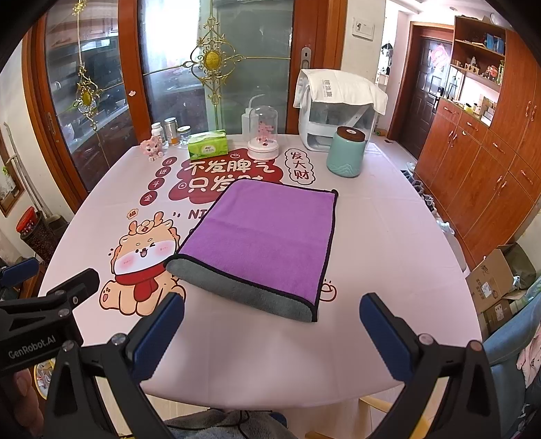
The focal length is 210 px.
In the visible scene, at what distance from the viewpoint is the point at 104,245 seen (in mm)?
409

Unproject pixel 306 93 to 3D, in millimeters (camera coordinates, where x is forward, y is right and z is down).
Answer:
(568, 111, -396)

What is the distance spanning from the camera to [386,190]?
0.583 metres

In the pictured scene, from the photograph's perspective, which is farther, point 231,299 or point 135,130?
point 135,130

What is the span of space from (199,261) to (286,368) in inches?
9.53

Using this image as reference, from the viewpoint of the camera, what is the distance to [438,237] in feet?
1.495

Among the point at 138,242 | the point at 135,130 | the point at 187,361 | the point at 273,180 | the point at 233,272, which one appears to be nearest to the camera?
the point at 187,361

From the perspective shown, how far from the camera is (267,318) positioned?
32.1 centimetres

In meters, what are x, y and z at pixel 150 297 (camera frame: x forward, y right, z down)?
(0.332, -0.227, 0.144)

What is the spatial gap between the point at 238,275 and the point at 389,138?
352.9 cm

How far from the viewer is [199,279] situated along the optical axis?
0.354 meters

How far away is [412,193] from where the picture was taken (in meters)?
0.584

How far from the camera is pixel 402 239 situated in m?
0.447

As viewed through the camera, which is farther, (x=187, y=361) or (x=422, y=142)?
(x=422, y=142)

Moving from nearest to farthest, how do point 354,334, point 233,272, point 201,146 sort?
point 354,334 < point 233,272 < point 201,146

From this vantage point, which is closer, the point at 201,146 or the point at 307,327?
the point at 307,327

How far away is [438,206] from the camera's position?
63.05 inches

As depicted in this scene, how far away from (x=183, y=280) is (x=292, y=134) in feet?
2.451

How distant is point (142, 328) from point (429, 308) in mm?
478

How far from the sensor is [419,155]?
236.0 cm

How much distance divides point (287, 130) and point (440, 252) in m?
0.744

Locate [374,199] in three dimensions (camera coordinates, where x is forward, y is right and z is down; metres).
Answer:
(0.549, 0.294, -0.061)

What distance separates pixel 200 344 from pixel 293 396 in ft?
0.554
